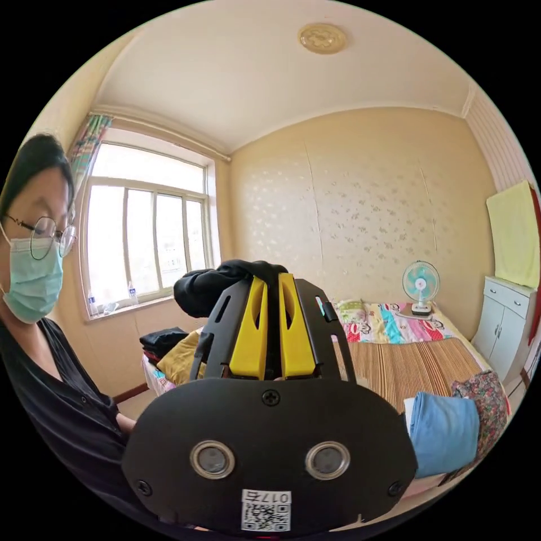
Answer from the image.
range the spot at pixel (243, 195) to the spot at pixel (157, 346) (meters): 2.24
deeper of the spot at pixel (191, 258) and the spot at pixel (313, 202): spot at pixel (191, 258)
the spot at pixel (157, 346) distance to camera (meters): 0.78
spatial distance the spot at pixel (191, 258) to the spot at pixel (288, 243) (meters): 1.35
the spot at pixel (313, 202) / the spot at pixel (390, 309) distance (meters): 1.46
lens-to-spot at pixel (243, 195) distance (meters): 2.25
the spot at pixel (390, 309) depth (from camera) (meters): 1.26
range to the spot at pixel (171, 205) (meters): 1.79
